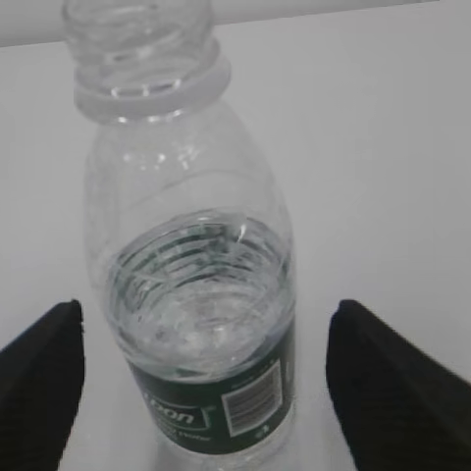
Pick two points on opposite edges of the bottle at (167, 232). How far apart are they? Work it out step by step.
True size ≈ 12.6 cm
Opposite edges: (85, 241), (289, 221)
Size in pixels = √((289 - 85)² + (241 - 221)²) = 205 px
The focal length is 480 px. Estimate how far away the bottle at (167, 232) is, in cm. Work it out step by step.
Depth = focal length · true size / size in pixels = 480 · 12.6 / 205 = 29.5 cm
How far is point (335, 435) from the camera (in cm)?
19.4
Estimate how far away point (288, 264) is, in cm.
26.0
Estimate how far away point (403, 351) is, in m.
0.091
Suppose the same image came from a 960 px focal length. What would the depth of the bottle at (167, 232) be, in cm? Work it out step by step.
Depth = focal length · true size / size in pixels = 960 · 12.6 / 205 = 59.0 cm
